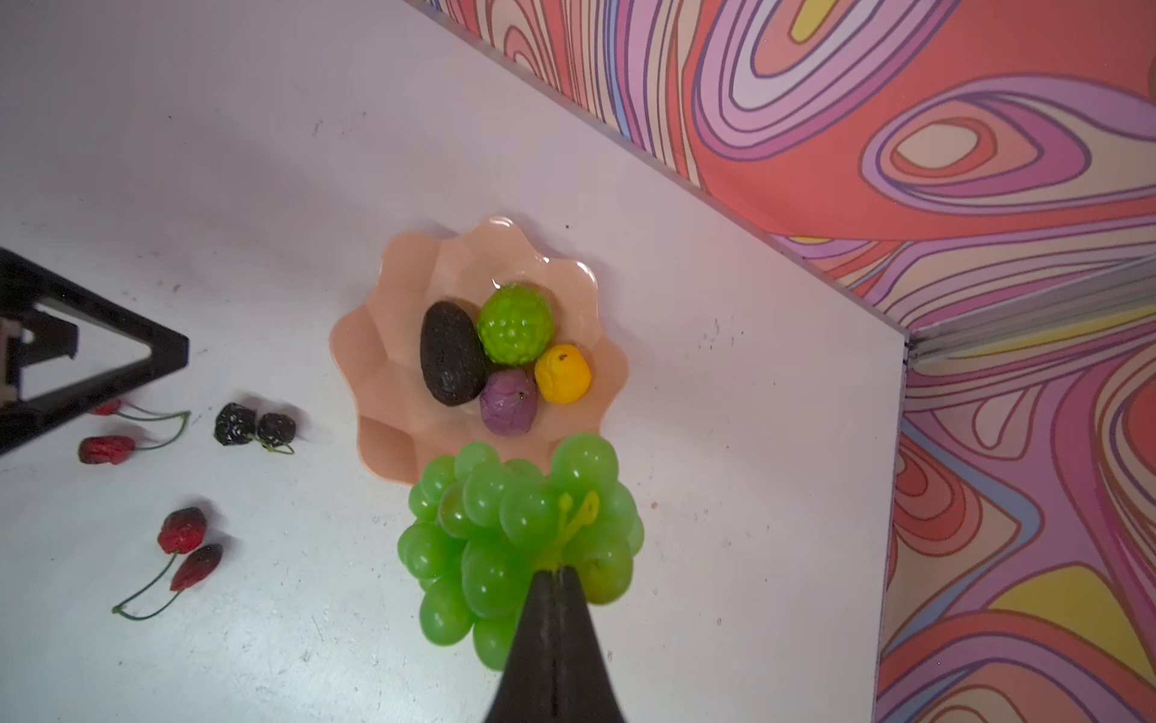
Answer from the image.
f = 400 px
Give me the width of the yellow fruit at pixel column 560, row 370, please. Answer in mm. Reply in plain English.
Something like 49 millimetres.
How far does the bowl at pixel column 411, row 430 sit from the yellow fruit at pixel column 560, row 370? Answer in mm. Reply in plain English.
Roughly 138 millimetres in a straight line.
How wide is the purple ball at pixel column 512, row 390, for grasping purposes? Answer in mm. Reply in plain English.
Probably around 49 millimetres.
